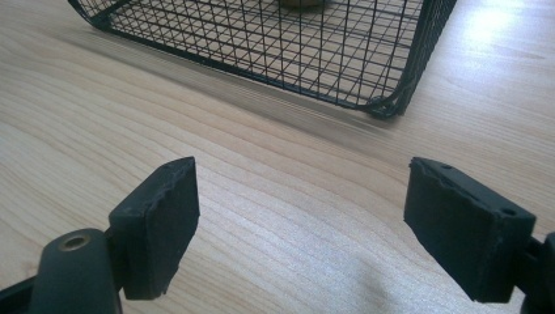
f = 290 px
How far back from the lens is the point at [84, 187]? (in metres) about 0.173 metres
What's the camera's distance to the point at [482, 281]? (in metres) about 0.066 metres
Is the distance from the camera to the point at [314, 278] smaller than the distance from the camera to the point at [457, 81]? yes
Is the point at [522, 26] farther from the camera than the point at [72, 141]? yes
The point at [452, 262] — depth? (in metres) about 0.075 metres
